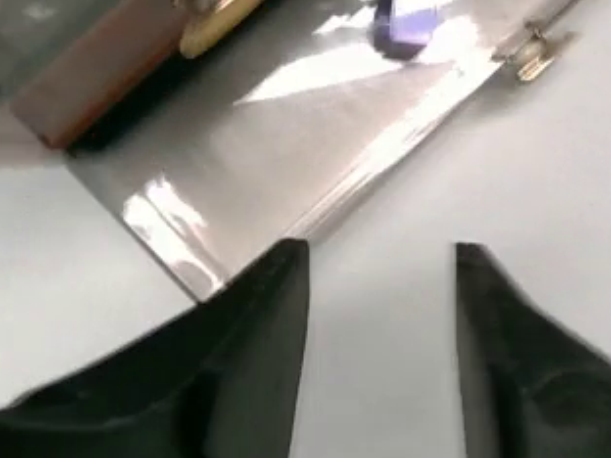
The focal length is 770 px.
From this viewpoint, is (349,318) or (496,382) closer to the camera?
(496,382)

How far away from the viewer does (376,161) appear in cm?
35.0

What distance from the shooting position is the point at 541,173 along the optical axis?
0.349 metres

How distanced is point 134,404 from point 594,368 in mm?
48

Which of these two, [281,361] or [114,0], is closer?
[281,361]

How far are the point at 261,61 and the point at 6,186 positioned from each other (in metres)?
0.123

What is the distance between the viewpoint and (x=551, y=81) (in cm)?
34.5

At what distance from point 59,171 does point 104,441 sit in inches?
12.35

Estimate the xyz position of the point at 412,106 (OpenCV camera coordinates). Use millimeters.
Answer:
(49, -56, 347)

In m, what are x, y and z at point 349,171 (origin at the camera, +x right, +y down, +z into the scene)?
(0.021, -0.026, 0.350)

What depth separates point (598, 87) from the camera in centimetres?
34.5

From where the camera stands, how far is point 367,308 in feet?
1.166

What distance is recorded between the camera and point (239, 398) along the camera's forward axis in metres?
0.094

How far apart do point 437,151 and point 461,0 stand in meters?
0.070

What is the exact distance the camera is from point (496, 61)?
345 mm

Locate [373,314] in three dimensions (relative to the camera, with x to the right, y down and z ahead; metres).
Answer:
(0.032, 0.039, 0.356)

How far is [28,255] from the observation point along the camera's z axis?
356 millimetres

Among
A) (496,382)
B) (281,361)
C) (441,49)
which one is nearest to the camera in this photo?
(496,382)

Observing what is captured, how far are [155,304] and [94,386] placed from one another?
0.279m

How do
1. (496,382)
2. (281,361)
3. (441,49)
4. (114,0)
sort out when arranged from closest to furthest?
1. (496,382)
2. (281,361)
3. (114,0)
4. (441,49)

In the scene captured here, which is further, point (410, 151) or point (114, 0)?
point (410, 151)

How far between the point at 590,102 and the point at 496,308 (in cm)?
27.3

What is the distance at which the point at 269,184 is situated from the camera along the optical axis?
35.1 centimetres
